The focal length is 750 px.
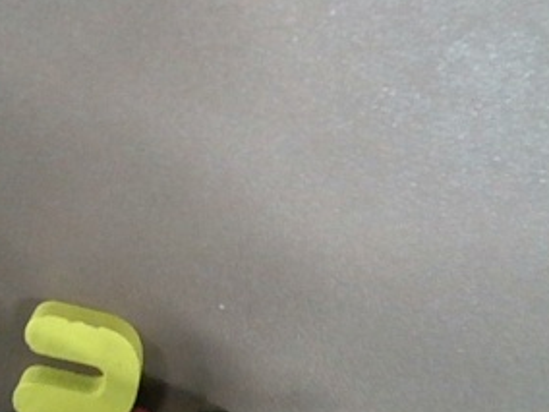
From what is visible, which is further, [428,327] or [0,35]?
[428,327]

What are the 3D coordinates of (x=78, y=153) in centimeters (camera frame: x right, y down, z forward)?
(-3.8, -1.0, 14.2)

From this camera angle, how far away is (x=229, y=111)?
0.468 feet

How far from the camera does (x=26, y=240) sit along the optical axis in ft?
0.476

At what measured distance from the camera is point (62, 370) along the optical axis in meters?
0.147

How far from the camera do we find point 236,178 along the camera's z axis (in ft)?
0.479

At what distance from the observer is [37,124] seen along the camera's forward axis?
5.51 inches

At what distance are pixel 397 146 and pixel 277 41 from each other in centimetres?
3.0

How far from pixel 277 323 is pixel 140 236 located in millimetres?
33

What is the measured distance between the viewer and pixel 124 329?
0.147m

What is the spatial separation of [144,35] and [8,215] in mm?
45

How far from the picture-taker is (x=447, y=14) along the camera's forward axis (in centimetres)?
14.2

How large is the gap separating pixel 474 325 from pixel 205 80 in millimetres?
72

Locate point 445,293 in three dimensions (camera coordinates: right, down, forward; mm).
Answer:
(33, 17, 155)

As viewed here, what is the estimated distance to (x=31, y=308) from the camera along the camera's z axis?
0.148 metres

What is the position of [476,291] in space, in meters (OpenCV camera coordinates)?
(0.039, 0.017, 0.155)

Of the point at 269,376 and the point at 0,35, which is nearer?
the point at 0,35

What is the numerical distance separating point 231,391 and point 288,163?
4.9 centimetres

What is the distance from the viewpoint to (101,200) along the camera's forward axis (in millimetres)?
145

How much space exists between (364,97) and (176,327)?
0.192 feet
